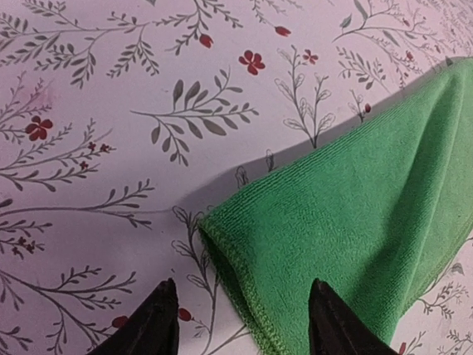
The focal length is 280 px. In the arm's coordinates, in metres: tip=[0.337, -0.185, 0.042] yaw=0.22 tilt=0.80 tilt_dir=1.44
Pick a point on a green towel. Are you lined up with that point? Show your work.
Green towel: at (368, 216)
Where the gripper would land if it went straight down: (219, 280)
Error right in the picture ≈ 0.091 m
Error up in the picture ≈ 0.031 m
Picture right, in the arm's axes = (cos(yaw), sin(yaw)) = (cos(0.22), sin(0.22)) = (0.976, 0.218)
Picture up, in the arm's axes = (-sin(yaw), cos(yaw)) = (-0.218, 0.976)
Move = error right × picture right + error up × picture up = 0.091 × (0.976, 0.218) + 0.031 × (-0.218, 0.976) = (0.082, 0.050) m
Target = tip + move = (0.337, -0.185) + (0.082, 0.050) = (0.419, -0.135) m
Length of the move = √(0.082² + 0.050²) = 0.096 m
Lined up (within 0.02 m)? 0.096 ≥ 0.02, so no
